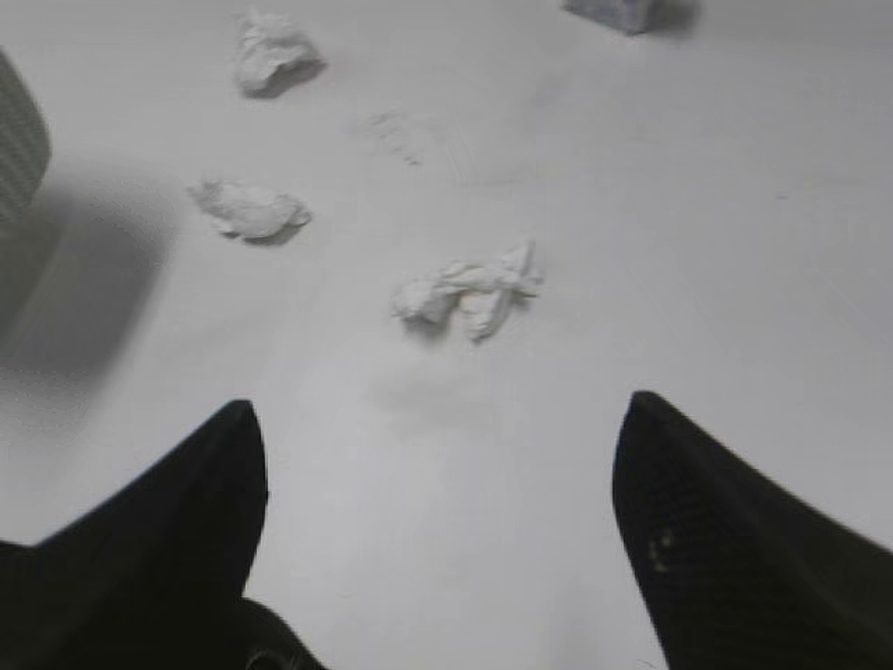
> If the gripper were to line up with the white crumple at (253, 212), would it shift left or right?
Left
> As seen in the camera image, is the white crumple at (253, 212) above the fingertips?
Yes
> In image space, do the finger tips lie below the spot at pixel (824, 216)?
Yes
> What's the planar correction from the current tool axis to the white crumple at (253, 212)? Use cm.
Left 10.5 centimetres; down 4.0 centimetres
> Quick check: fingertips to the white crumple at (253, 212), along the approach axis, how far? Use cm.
28.9 centimetres
